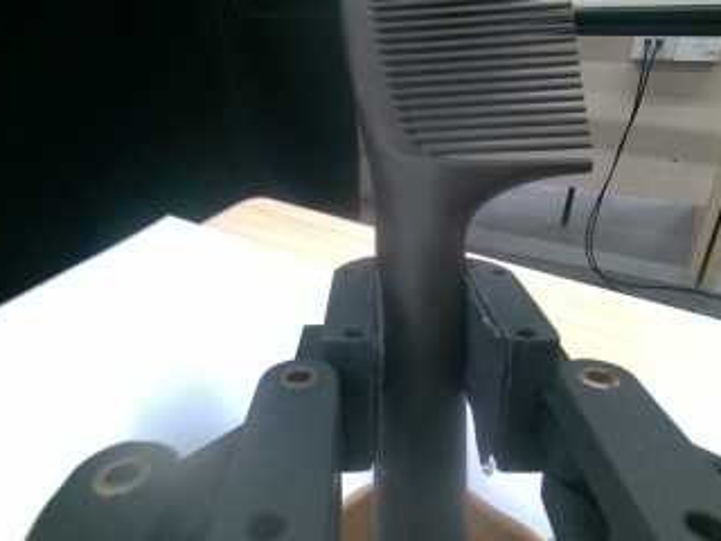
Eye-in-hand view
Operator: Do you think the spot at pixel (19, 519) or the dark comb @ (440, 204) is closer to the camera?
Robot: dark comb @ (440, 204)
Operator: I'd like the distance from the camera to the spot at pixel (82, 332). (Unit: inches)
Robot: 13.4
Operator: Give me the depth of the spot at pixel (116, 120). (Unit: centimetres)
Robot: 101.2
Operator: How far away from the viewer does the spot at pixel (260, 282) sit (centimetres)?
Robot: 36.4
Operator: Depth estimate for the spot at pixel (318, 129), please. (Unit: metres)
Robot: 1.250
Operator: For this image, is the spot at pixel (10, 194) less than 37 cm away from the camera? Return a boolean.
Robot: False
